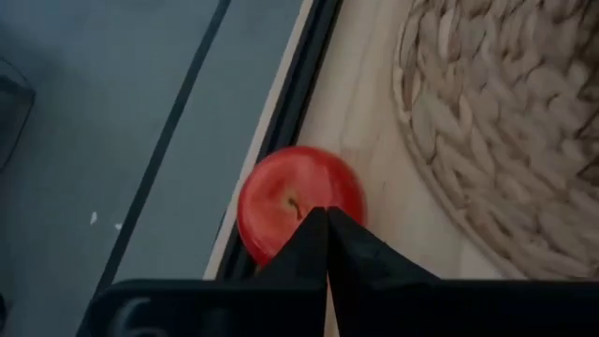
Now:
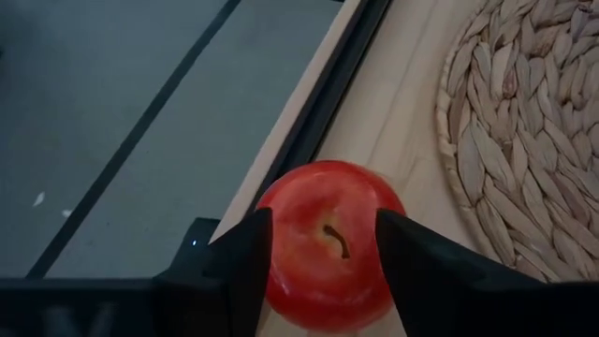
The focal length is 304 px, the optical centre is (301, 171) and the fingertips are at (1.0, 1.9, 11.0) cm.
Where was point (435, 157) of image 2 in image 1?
[395, 126]
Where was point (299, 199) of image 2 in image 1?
[269, 178]
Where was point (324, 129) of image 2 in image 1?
[299, 111]
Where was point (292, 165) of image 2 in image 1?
[275, 148]
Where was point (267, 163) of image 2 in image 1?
[256, 151]
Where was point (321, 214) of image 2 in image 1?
[285, 190]
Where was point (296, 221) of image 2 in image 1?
[265, 196]
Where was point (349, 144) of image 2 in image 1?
[322, 125]
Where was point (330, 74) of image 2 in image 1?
[300, 56]
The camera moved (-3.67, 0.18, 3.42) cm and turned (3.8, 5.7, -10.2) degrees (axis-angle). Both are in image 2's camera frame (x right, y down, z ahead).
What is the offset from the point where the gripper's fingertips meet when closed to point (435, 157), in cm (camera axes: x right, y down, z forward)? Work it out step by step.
Same point in image 1: (395, 126)
Lens distortion: small
Corrected for the turn = (395, 126) rotated by (-3.8, -5.7, 10.2) degrees = (367, 161)
Disparity in x = 367 - 435 = -68 px
Pixels from centre = 367 - 301 = 66 px
Depth = (focal length * move right - pixels from centre * move ahead) / disparity = (304 * (-3.67) - 66 * 3.42) / (-68) = (-1115.68 - 225.72) / (-68) = -1341.4 / (-68) = 19.7 cm
Right of the camera = (x - centre x) * depth / focal length = (435 - 301) * 19.7 / 304 = 8.7 cm
Down from the camera = (y - centre y) * depth / focal length = (157 - 171) * 19.7 / 304 = -0.9 cm
Offset = (right, down, depth) - fingertips = (8.7, -0.9, 19.7) - (1.0, 1.9, 11.0) = (7.7, -2.8, 8.7) cm
Between the fingers? no
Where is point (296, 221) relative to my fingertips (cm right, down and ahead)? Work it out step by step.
Same point in image 1: (265, 196)
Lens distortion: small
Corrected for the turn = (265, 196) rotated by (-3.8, -5.7, 10.2) degrees = (228, 207)
Disparity in x = 228 - 296 = -68 px
Pixels from centre = 228 - 301 = -73 px
Depth = (focal length * move right - pixels from centre * move ahead) / disparity = (304 * (-3.67) - (-73) * 3.42) / (-68) = (-1115.68 - (-249.66)) / (-68) = -866.02 / (-68) = 12.7 cm
Right of the camera = (x - centre x) * depth / focal length = (296 - 301) * 12.7 / 304 = -0.2 cm
Down from the camera = (y - centre y) * depth / focal length = (221 - 171) * 12.7 / 304 = 2.1 cm
Offset = (right, down, depth) - fingertips = (-0.2, 2.1, 12.7) - (1.0, 1.9, 11.0) = (-1.2, 0.2, 1.7) cm
Between the fingers? no
